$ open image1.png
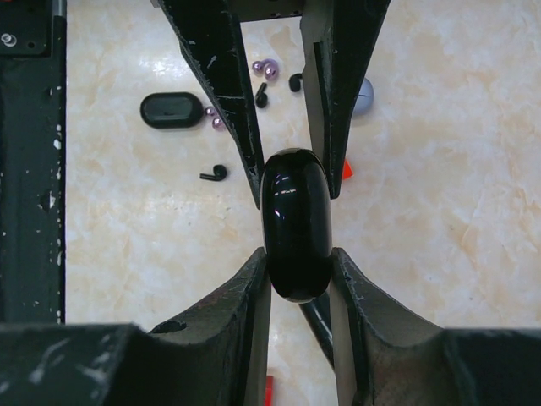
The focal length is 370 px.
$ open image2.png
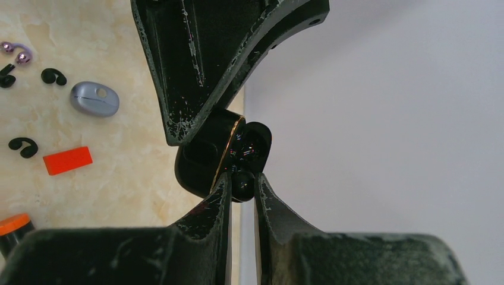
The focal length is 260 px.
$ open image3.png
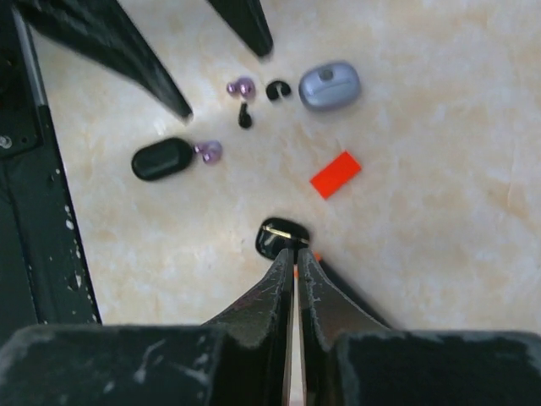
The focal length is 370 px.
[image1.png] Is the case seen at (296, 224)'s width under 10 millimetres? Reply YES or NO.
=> NO
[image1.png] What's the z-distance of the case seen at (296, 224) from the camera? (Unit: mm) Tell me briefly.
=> Around 116 millimetres.
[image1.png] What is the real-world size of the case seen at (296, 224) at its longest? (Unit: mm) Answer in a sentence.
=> My estimate is 51 millimetres.
